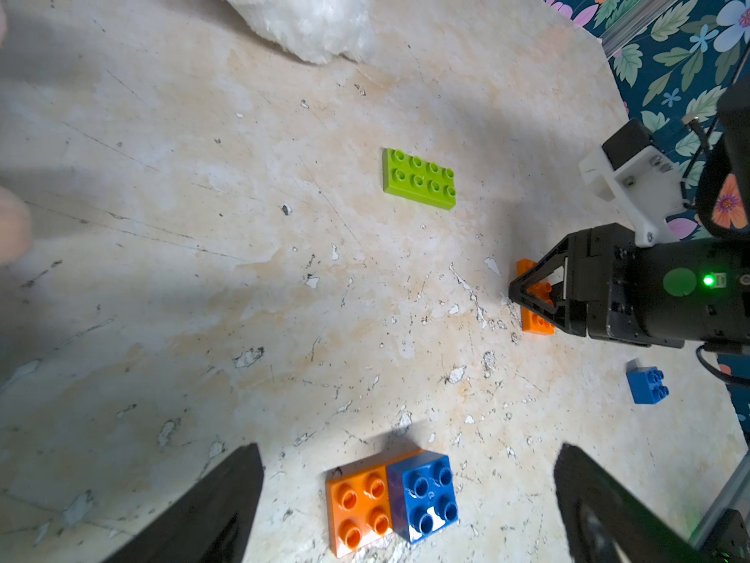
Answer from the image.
After a 90-degree clockwise rotation of the image, is the blue brick at pixel [421, 477] positioned below or above the orange brick at pixel [543, 294]? Answer: Above.
If you packed items into a bag while scanning the picture left to right, would the green brick at pixel [417, 180] go in after the orange brick at pixel [543, 294]? Answer: No.
Suppose someone stood far beyond both objects, looking straight back toward the camera. Which would be nearer to them, the blue brick at pixel [421, 477] or the green brick at pixel [417, 180]? Answer: The green brick.
A rangefinder aimed at the green brick at pixel [417, 180] accidentally measured the blue brick at pixel [421, 477] instead. Is the resulting reading for the green brick at pixel [417, 180] too low or too high? Answer: Too low.
